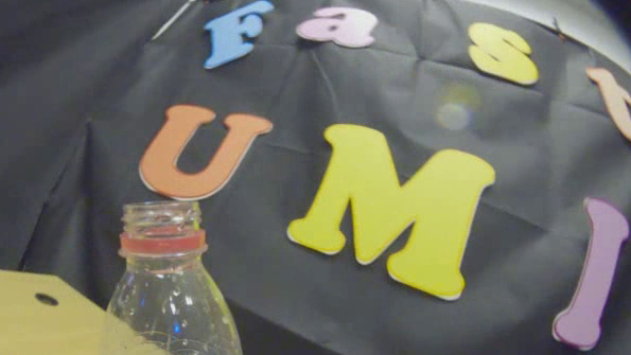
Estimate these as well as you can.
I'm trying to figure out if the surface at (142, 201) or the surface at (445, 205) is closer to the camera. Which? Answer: the surface at (445, 205)
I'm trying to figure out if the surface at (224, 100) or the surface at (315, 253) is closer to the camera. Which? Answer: the surface at (315, 253)
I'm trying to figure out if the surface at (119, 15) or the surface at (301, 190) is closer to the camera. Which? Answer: the surface at (301, 190)
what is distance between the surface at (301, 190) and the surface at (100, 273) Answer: 56.2 cm
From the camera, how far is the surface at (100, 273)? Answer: 70.0 cm
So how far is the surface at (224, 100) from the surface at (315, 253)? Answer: 57.9 cm
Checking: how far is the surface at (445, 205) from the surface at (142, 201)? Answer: 71.3 cm
